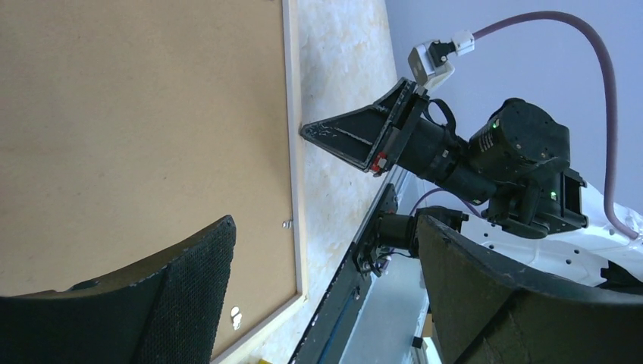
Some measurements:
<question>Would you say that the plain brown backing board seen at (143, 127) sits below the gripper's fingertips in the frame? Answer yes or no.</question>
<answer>No.</answer>
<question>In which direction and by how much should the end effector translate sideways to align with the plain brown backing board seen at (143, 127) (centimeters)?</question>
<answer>About 12.7cm left.</answer>
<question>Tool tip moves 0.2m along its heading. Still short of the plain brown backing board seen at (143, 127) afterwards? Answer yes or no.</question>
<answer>No.</answer>
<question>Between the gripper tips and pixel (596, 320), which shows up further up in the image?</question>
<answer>In the image, the gripper tips appear further up.</answer>
